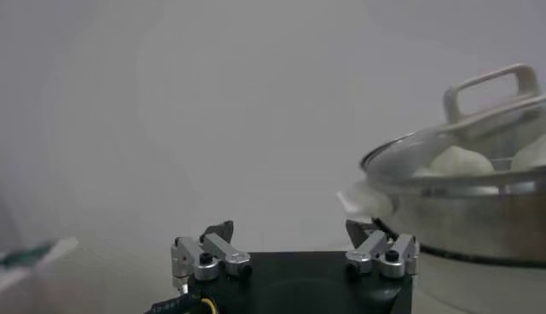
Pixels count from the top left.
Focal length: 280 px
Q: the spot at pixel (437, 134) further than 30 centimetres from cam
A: Yes
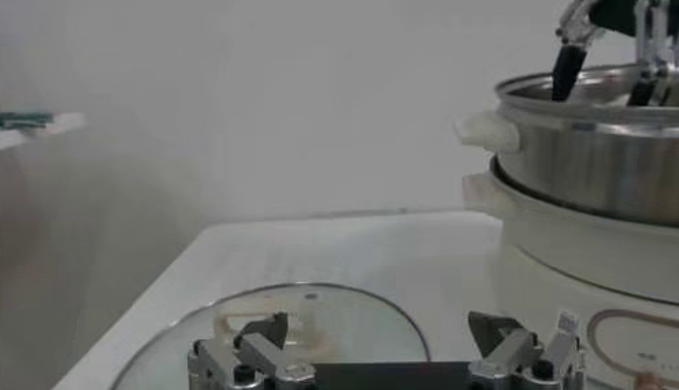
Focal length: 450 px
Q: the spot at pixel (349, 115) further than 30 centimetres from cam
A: Yes
